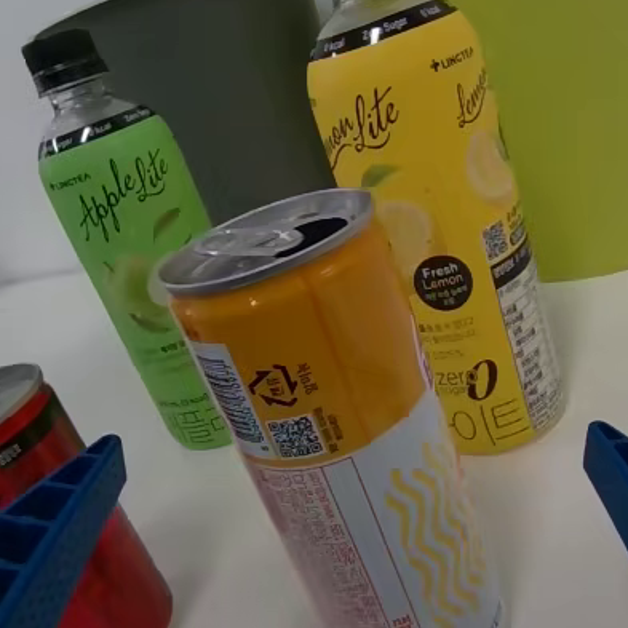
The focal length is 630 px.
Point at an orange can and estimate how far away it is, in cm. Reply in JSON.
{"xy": [347, 440], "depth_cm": 13.4}
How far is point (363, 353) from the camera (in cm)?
12.9
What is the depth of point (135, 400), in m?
0.401
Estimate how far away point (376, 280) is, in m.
0.130
